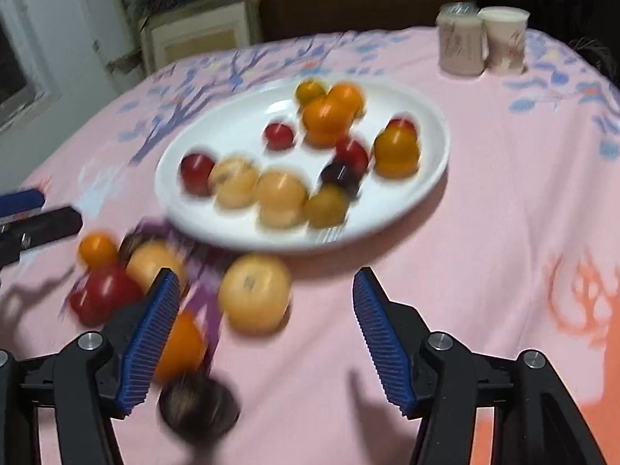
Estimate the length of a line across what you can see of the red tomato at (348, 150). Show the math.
Physical span ≈ 3.2 cm
Opposite edges: (337, 140), (367, 167)
Apparent span = sqrt((367 - 337)^2 + (167 - 140)^2) = 40 px
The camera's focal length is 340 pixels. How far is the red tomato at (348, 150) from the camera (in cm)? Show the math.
Depth = focal length * physical span / apparent span = 340 * 3.2 / 40 = 27.2 cm
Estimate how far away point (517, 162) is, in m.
0.236
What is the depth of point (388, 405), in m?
0.133
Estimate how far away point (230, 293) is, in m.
0.188
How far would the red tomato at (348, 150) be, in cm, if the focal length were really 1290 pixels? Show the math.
Depth = focal length * physical span / apparent span = 1290 * 3.2 / 40 = 103.2 cm
